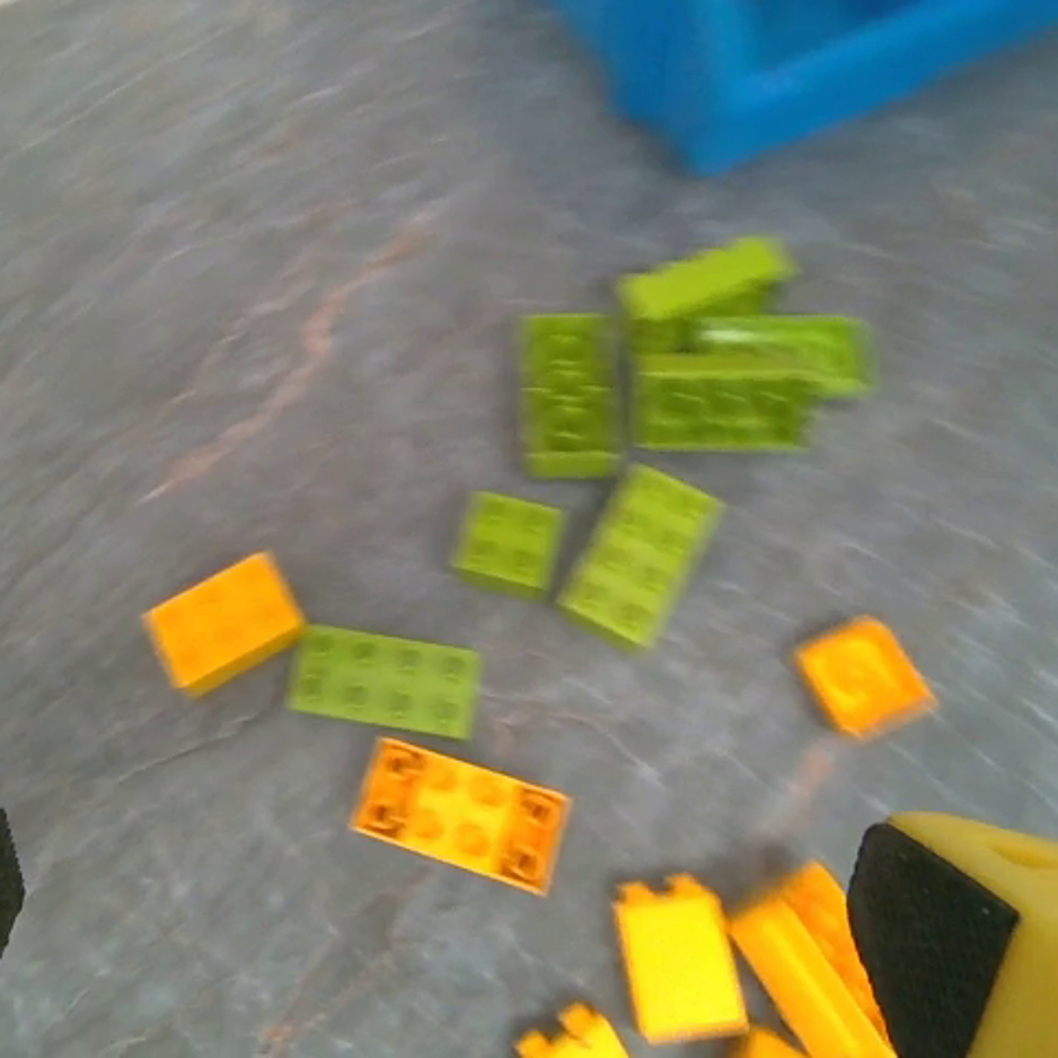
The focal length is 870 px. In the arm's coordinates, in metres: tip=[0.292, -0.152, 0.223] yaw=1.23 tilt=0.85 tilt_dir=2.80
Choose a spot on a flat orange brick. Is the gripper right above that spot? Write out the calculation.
Flat orange brick: at (459, 812)
Where the gripper would land: (444, 880)
Gap right in the image ≈ 0.006 m
Gap up in the image ≈ 0.020 m
Image right, in the arm's axes = (cos(yaw), sin(yaw)) = (cos(1.23), sin(1.23)) = (0.334, 0.942)
Image up, in the arm's axes = (-sin(yaw), cos(yaw)) = (-0.942, 0.334)
Move = gap right · image right + gap up · image up = 0.006 · (0.334, 0.942) + 0.020 · (-0.942, 0.334) = (-0.017, 0.012) m
New position = tip + move = (0.292, -0.152) + (-0.017, 0.012) = (0.275, -0.140) m
Distance to move = √((-0.017)² + 0.012²) = 0.021 m
Lined up (within 0.02 m)? 0.021 ≥ 0.02, so no
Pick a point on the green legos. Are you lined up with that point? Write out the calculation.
Green legos: at (704, 364)
Where the gripper would land: (444, 880)
Gap right in the image ≈ 0.099 m
Gap up in the image ≈ 0.178 m
Image right, in the arm's axes = (cos(yaw), sin(yaw)) = (cos(1.23), sin(1.23)) = (0.334, 0.942)
Image up, in the arm's axes = (-sin(yaw), cos(yaw)) = (-0.942, 0.334)
Move = gap right · image right + gap up · image up = 0.099 · (0.334, 0.942) + 0.178 · (-0.942, 0.334) = (-0.135, 0.153) m
New position = tip + move = (0.292, -0.152) + (-0.135, 0.153) = (0.157, 0.001) m
Distance to move = √((-0.135)² + 0.153²) = 0.204 m
Lined up (within 0.02 m)? 0.204 ≥ 0.02, so no
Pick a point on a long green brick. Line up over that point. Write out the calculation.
Long green brick: at (384, 679)
Where the gripper would land: (444, 880)
Gap right in the image ≈ -0.020 m
Gap up in the image ≈ 0.066 m
Image right, in the arm's axes = (cos(yaw), sin(yaw)) = (cos(1.23), sin(1.23)) = (0.334, 0.942)
Image up, in the arm's axes = (-sin(yaw), cos(yaw)) = (-0.942, 0.334)
Move = gap right · image right + gap up · image up = -0.020 · (0.334, 0.942) + 0.066 · (-0.942, 0.334) = (-0.069, 0.003) m
New position = tip + move = (0.292, -0.152) + (-0.069, 0.003) = (0.223, -0.149) m
Distance to move = √((-0.069)² + 0.003²) = 0.069 m
Lined up before moving (within 0.02 m)? 0.069 ≥ 0.02, so no
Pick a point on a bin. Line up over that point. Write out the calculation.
Bin: at (790, 67)
Where the gripper would land: (444, 880)
Gap right in the image ≈ 0.143 m
Gap up in the image ≈ 0.301 m
Image right, in the arm's axes = (cos(yaw), sin(yaw)) = (cos(1.23), sin(1.23)) = (0.334, 0.942)
Image up, in the arm's axes = (-sin(yaw), cos(yaw)) = (-0.942, 0.334)
Move = gap right · image right + gap up · image up = 0.143 · (0.334, 0.942) + 0.301 · (-0.942, 0.334) = (-0.236, 0.235) m
New position = tip + move = (0.292, -0.152) + (-0.236, 0.235) = (0.056, 0.083) m
Distance to move = √((-0.236)² + 0.235²) = 0.333 m
Lined up before moving (within 0.02 m)? 0.333 ≥ 0.02, so no
